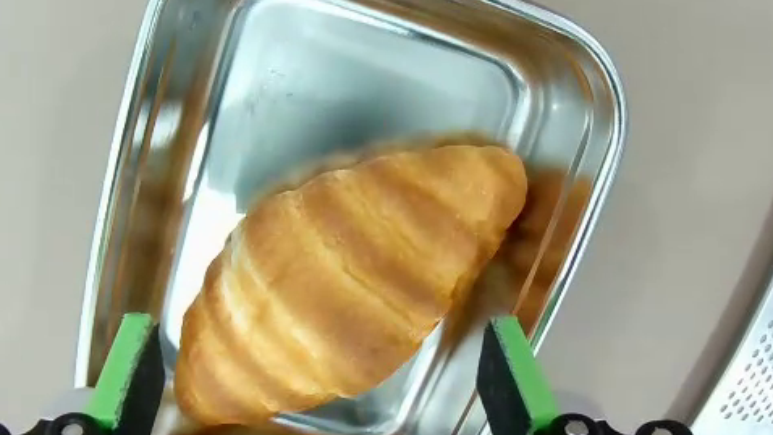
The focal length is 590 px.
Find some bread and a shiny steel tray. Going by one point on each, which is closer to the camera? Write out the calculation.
Bread: pixel (329, 283), depth ≈ 16.4 cm
Shiny steel tray: pixel (296, 47), depth ≈ 18.7 cm
Compare the depths: 16.4 < 18.7
Answer: bread
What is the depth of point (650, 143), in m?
0.195
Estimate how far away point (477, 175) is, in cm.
17.3
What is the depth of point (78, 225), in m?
0.211
